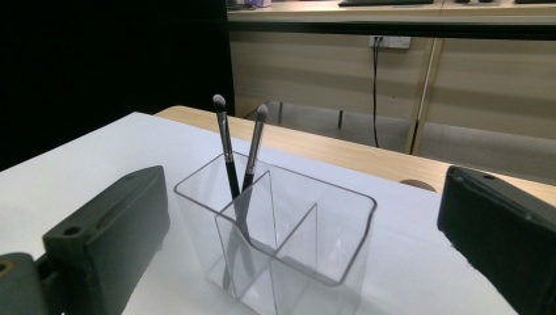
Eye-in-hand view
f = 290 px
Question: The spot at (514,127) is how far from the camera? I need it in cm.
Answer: 117.1

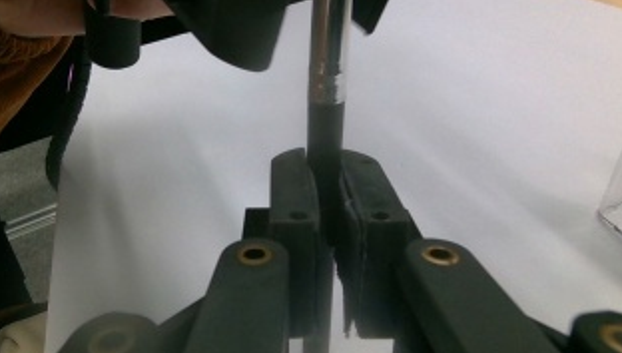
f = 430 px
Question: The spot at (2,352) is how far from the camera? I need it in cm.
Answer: 30.7

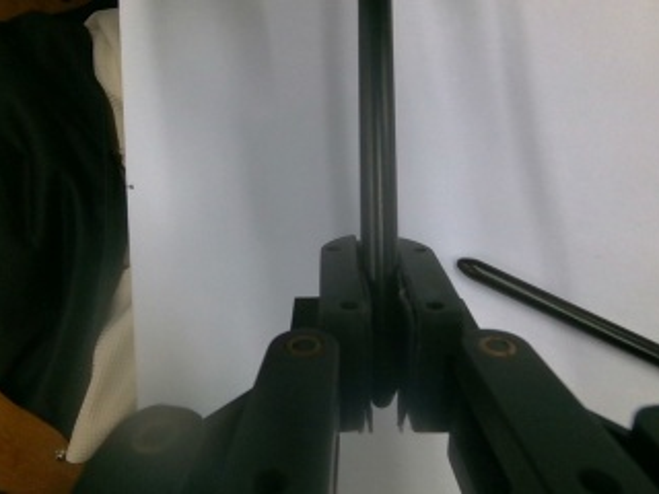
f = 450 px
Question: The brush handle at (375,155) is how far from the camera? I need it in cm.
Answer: 9.4

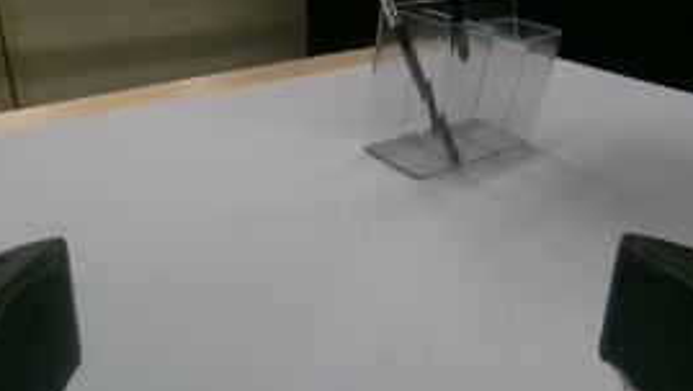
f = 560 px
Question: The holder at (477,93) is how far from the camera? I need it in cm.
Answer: 37.5

